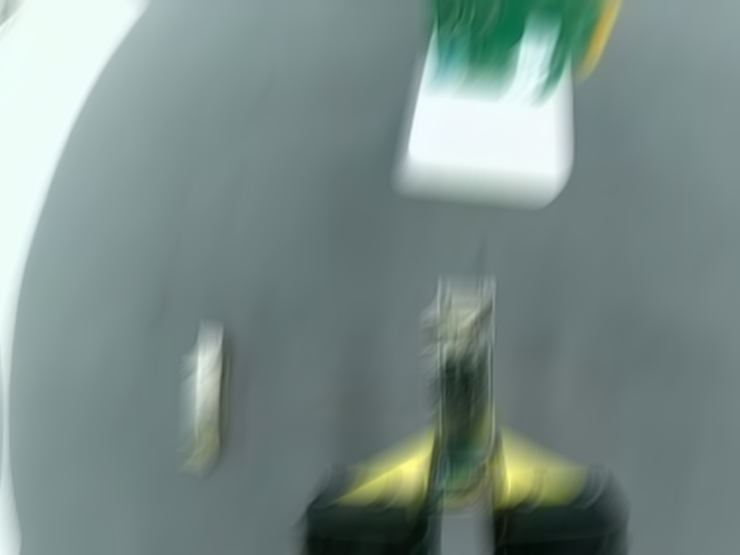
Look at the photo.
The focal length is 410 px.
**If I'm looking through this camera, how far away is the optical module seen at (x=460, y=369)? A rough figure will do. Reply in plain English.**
Maybe 11 cm.

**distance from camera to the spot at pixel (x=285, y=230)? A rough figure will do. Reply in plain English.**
It's roughly 21 cm from the lens.

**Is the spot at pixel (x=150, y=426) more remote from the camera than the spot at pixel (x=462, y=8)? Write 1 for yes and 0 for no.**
1

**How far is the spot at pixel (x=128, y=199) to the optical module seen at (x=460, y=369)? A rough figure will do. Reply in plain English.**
approx 24 cm

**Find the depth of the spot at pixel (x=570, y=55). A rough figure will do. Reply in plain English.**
Its depth is about 14 cm.

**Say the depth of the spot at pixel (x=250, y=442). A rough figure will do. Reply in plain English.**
I'd say 18 cm.

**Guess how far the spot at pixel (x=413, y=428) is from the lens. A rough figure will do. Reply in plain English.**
Approximately 17 cm.

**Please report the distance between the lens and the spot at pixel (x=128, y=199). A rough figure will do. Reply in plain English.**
I'd estimate 24 cm.

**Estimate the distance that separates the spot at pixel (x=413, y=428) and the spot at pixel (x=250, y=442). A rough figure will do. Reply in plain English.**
It's about 8 cm.

